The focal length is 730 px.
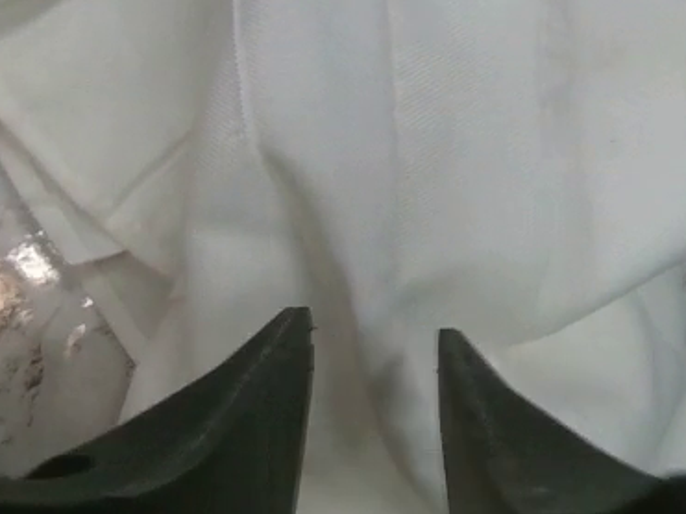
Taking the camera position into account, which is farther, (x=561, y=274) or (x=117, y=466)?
(x=561, y=274)

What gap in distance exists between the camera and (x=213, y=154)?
0.533 feet

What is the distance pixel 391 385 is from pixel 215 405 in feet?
0.226

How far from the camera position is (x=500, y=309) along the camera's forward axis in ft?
0.600

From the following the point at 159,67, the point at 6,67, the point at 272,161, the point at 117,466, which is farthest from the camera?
the point at 159,67

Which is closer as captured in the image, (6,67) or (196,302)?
(196,302)

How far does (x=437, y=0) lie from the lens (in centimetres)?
18.0

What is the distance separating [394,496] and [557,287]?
0.225ft

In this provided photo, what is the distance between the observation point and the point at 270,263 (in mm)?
166

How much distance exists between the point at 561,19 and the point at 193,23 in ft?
0.378

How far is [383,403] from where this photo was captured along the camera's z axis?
0.540 ft

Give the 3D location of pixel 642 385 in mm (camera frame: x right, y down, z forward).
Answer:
(90, 39, 212)

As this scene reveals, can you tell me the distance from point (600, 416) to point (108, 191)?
16.1 centimetres

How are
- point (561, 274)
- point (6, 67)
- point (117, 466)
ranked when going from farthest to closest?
1. point (6, 67)
2. point (561, 274)
3. point (117, 466)

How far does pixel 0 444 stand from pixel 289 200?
125mm

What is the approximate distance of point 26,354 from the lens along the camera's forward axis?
221 mm

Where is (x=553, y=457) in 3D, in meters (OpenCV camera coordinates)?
(0.023, 0.022, 0.079)

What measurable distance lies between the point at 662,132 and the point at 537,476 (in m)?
0.141

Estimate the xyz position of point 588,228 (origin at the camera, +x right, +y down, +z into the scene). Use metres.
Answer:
(0.064, -0.007, 0.184)

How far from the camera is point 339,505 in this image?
194 mm

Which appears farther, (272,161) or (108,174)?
(108,174)

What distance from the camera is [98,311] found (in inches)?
8.88

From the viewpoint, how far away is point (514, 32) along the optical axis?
184mm
